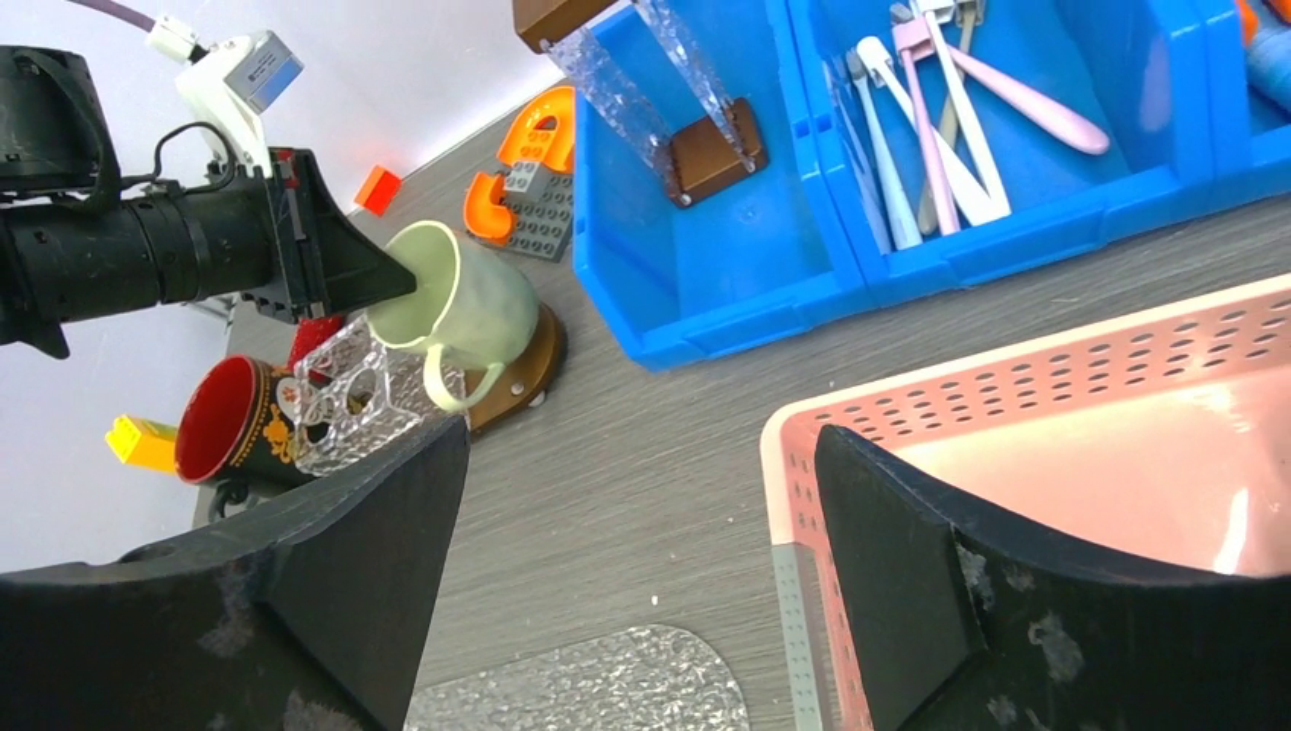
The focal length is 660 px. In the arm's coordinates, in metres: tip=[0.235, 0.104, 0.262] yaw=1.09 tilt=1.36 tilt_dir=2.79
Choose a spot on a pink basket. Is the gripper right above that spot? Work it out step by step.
Pink basket: pixel (1104, 396)
Spot straight below the gripper: (901, 575)
Offset right in the picture ≈ 0.109 m
Offset up in the picture ≈ 0.072 m
Picture right, in the arm's axes = (cos(yaw), sin(yaw)) = (cos(1.09), sin(1.09)) = (0.462, 0.887)
Picture up, in the arm's axes = (-sin(yaw), cos(yaw)) = (-0.887, 0.462)
Move = offset right * picture right + offset up * picture up = 0.109 * (0.462, 0.887) + 0.072 * (-0.887, 0.462) = (-0.014, 0.130) m
Target = tip + move = (0.235, 0.104) + (-0.014, 0.130) = (0.221, 0.234) m
Length of the move = sqrt((-0.014)^2 + 0.130^2) = 0.131 m
Lined up (within 0.02 m)? 0.131 >= 0.02, so no
